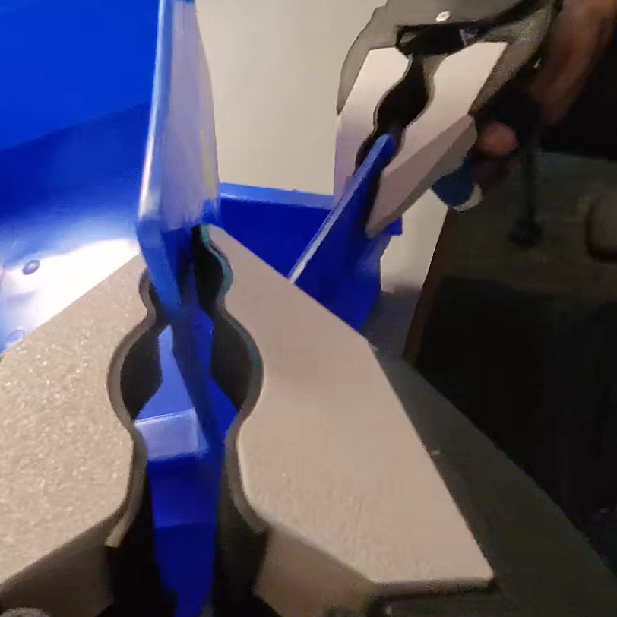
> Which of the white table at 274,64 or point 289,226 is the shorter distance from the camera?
point 289,226
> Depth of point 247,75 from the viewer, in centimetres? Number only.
57.9
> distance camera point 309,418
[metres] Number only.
0.086
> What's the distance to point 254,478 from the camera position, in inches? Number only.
3.0
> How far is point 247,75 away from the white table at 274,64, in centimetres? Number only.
2.8
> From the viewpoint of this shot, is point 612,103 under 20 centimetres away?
No.
